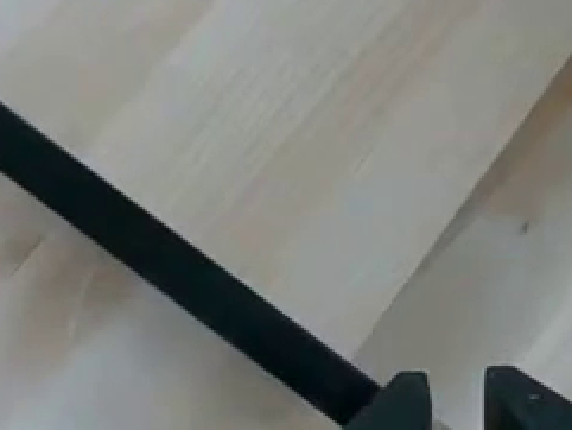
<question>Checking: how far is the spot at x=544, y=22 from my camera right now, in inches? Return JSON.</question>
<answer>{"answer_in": 12.4}</answer>
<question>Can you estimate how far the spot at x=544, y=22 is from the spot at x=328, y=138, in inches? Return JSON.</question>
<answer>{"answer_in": 4.1}</answer>
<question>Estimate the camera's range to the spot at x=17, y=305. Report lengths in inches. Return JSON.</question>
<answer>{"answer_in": 12.9}</answer>
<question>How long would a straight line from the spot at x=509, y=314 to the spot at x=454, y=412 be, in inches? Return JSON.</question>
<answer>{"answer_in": 1.9}</answer>
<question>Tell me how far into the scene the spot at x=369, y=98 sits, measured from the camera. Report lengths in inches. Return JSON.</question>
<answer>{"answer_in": 12.0}</answer>
